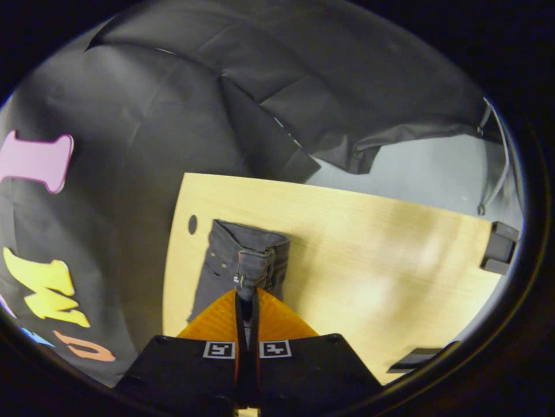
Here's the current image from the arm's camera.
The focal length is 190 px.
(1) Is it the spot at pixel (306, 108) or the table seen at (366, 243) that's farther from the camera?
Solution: The spot at pixel (306, 108), it's more distant.
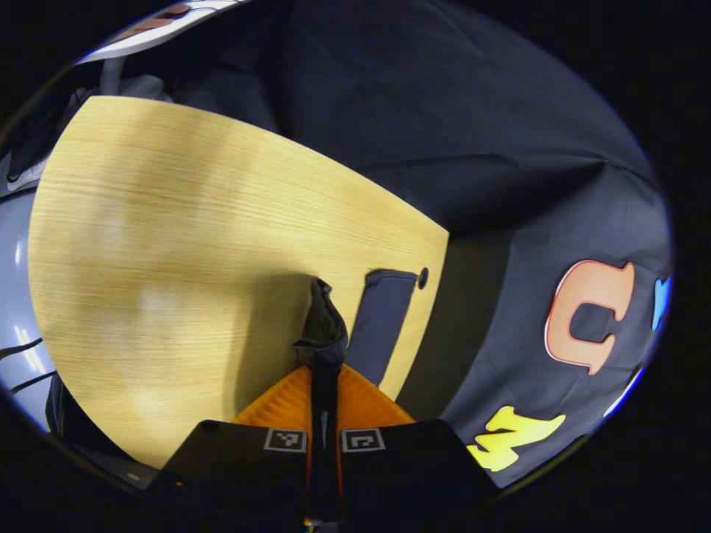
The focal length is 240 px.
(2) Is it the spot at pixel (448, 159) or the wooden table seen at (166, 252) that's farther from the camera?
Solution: The spot at pixel (448, 159), it's more distant.
